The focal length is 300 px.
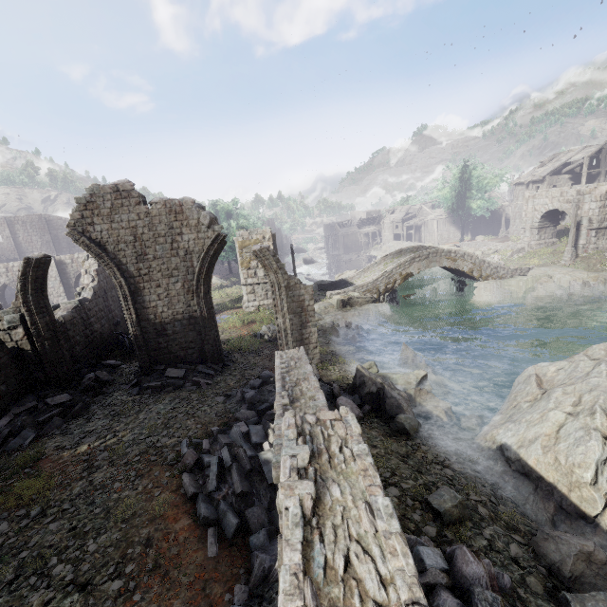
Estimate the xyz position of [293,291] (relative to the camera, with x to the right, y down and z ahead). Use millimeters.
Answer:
(-426, -507, 12977)

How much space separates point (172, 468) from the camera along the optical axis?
23.9 ft

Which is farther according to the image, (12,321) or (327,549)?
(12,321)

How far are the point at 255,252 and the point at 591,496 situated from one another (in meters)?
11.6

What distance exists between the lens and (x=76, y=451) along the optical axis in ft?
27.2

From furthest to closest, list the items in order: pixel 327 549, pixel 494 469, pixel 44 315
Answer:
pixel 44 315, pixel 494 469, pixel 327 549

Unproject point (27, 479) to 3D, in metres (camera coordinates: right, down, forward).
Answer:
(-6.44, 4.10, 7.07)

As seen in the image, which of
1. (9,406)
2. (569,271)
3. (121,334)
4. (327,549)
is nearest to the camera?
(327,549)

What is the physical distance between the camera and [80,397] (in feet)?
37.3

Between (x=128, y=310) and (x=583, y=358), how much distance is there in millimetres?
16301

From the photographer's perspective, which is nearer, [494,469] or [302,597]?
[302,597]

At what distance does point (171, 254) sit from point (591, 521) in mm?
13745

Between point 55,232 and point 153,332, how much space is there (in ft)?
158

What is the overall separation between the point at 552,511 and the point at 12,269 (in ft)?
136

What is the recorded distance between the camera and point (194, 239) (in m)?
11.7

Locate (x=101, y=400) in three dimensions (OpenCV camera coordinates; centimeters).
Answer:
(-752, 363, 1133)

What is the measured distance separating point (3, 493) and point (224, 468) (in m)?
4.91

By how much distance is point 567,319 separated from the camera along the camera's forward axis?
2036 centimetres

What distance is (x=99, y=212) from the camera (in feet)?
35.7

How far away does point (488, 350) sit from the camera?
18328 mm

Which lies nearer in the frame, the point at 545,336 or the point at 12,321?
the point at 12,321

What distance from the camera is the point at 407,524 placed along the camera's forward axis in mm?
5965

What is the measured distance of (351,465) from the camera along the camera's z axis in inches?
112
